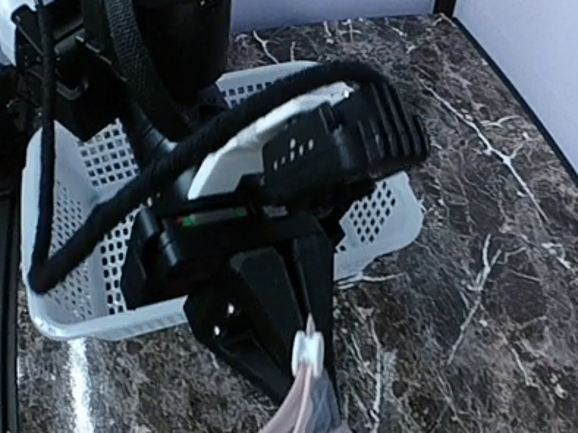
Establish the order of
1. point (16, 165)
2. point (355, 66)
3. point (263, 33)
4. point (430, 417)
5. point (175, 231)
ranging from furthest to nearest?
point (263, 33) → point (16, 165) → point (430, 417) → point (175, 231) → point (355, 66)

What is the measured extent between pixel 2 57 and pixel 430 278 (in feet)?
1.823

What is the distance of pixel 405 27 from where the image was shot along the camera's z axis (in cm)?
80.0

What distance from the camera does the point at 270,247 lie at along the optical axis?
19.3cm

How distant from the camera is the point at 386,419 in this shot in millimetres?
425

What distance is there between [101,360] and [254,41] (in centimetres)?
53.3

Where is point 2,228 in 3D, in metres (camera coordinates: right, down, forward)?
(-0.349, 0.009, 0.545)

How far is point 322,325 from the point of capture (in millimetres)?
193

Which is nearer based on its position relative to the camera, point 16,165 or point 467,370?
point 467,370

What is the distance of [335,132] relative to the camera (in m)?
0.137

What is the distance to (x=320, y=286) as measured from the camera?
199 millimetres

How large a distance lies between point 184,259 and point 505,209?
1.631 ft

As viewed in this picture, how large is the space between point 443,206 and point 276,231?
41.8 cm

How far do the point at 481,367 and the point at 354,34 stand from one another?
1.815 ft

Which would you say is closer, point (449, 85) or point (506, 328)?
point (506, 328)

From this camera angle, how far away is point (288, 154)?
0.155 meters

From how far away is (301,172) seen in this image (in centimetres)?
15.1

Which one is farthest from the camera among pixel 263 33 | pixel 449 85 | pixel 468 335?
pixel 263 33

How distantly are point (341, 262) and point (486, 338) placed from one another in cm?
19.3

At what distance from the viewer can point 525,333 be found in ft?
1.559

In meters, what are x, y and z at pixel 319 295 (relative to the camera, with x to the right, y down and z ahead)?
(0.012, 0.031, 0.197)

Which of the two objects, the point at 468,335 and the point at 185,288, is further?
the point at 468,335

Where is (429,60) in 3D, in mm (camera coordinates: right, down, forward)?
(218, -244, 742)
